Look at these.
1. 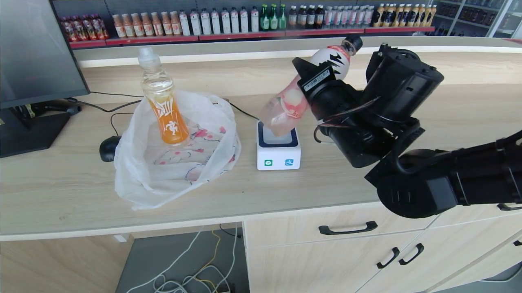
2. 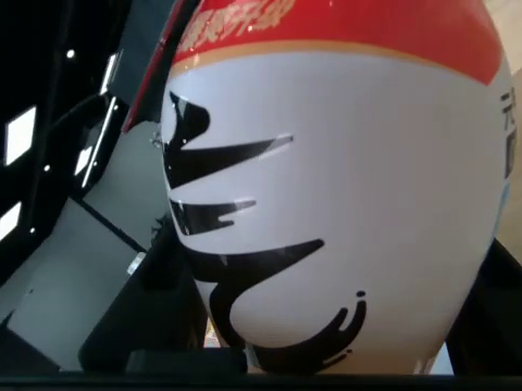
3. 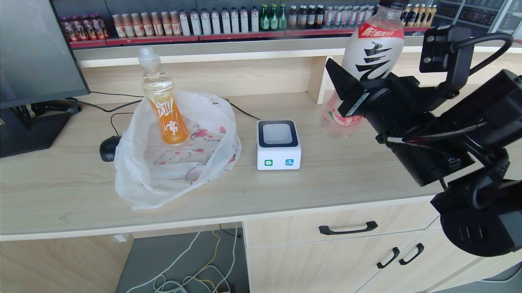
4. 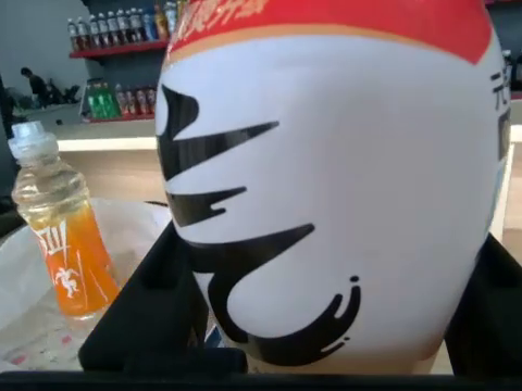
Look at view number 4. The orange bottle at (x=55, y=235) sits 38.9 centimetres from the camera.
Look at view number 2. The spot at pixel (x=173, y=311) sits 7.7 centimetres from the camera.
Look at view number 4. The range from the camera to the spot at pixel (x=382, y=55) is 5.2 centimetres.
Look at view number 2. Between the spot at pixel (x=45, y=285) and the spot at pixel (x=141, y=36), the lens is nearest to the spot at pixel (x=45, y=285).
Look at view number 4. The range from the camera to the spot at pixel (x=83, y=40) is 193.2 centimetres.
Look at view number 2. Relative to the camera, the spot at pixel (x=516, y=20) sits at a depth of 34.6 centimetres.
